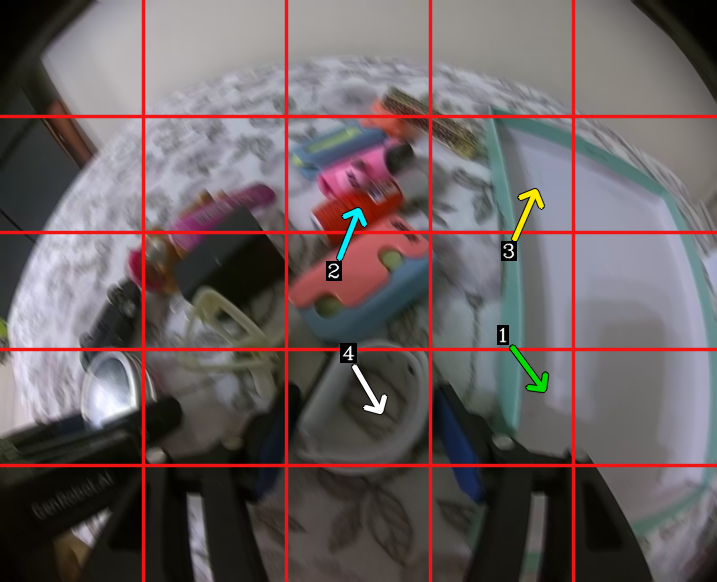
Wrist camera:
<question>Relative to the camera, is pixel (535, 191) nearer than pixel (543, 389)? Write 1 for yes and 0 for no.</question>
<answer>0</answer>
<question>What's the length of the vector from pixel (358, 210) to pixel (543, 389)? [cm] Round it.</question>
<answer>~13 cm</answer>
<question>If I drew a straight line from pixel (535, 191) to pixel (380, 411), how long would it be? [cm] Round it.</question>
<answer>~18 cm</answer>
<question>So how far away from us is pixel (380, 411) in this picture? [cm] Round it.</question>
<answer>~12 cm</answer>
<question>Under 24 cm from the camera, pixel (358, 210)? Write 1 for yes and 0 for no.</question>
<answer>1</answer>
